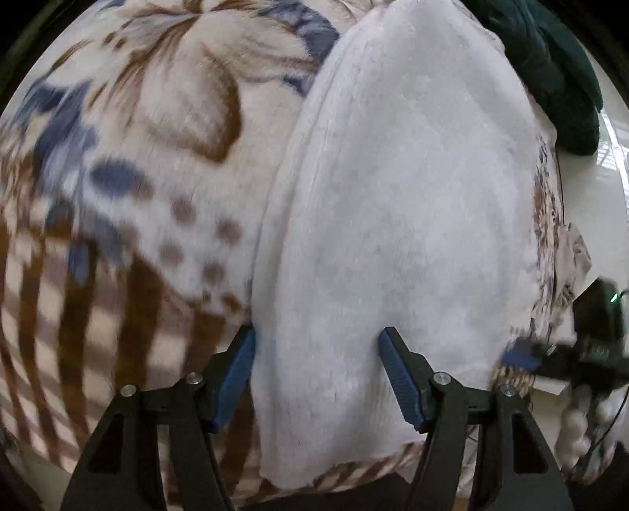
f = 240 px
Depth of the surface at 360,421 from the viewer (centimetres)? It's roughly 13.3 centimetres from the lens.
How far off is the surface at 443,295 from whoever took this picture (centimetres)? Somewhere near 15.2 centimetres.
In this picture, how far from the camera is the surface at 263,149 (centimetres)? The surface at 263,149 sits about 10.2 centimetres away.
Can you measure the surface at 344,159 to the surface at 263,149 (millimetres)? 40 millimetres or so.
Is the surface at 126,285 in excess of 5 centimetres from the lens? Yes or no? yes
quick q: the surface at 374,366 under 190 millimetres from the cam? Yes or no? yes
